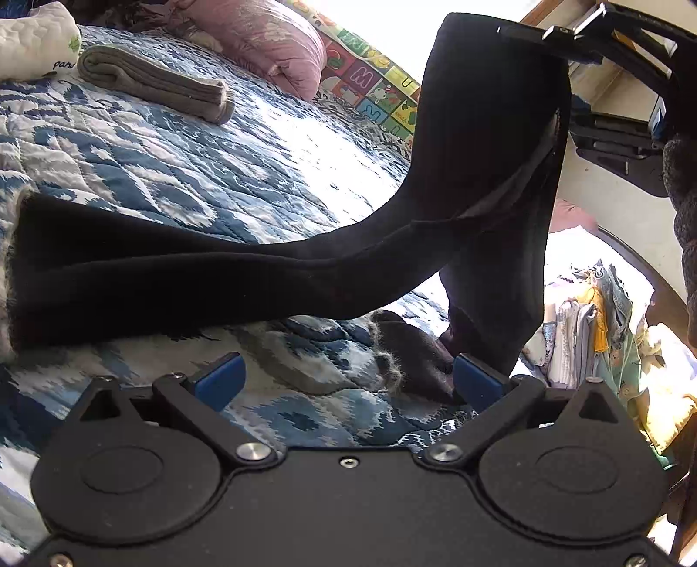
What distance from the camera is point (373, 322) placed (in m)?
0.304

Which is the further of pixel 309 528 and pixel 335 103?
pixel 335 103

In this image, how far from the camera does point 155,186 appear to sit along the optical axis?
224 millimetres

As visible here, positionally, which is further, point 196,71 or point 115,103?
point 196,71

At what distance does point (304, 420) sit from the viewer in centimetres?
17.8

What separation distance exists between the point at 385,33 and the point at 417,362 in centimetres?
180.5

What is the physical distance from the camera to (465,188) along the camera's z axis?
0.196 m

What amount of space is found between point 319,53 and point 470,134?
130.2cm

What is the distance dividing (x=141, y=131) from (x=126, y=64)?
0.149 metres

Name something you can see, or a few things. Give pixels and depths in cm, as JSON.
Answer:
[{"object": "black garment", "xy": [183, 279], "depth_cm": 15.0}, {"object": "pink pillow", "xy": [265, 44], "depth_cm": 91.2}, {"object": "quilted bed", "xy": [270, 165], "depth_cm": 41.6}]

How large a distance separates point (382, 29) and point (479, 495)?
76.39 inches

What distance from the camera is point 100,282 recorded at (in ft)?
0.377

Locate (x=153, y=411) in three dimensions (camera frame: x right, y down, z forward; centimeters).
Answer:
(-6.0, 4.0, 8.0)

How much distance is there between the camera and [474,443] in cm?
6.1

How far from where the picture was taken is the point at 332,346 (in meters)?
0.243

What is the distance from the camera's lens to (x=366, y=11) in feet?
4.293

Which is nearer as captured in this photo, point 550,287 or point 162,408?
point 162,408

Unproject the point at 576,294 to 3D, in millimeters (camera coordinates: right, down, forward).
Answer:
(558, 33, 657)
